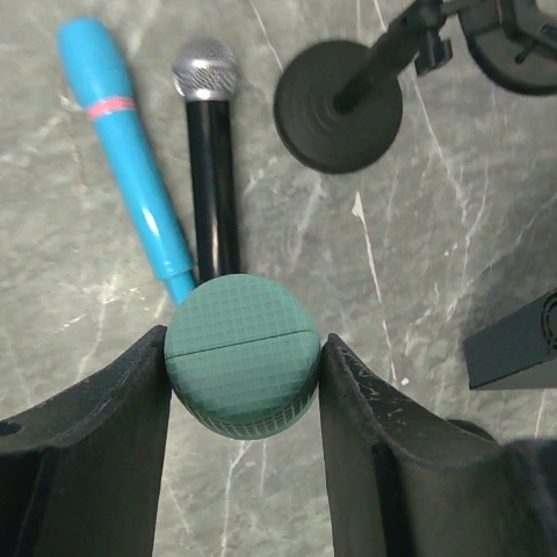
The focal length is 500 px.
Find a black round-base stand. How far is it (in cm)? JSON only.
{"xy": [335, 142], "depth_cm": 41.2}
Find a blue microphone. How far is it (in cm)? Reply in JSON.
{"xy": [93, 63], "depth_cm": 36.2}
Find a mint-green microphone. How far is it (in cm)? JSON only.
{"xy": [243, 339], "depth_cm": 13.0}
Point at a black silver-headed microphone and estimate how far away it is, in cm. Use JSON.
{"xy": [205, 70], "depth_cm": 36.5}
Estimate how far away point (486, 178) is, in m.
0.447
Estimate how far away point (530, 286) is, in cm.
46.1
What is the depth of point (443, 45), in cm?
24.7
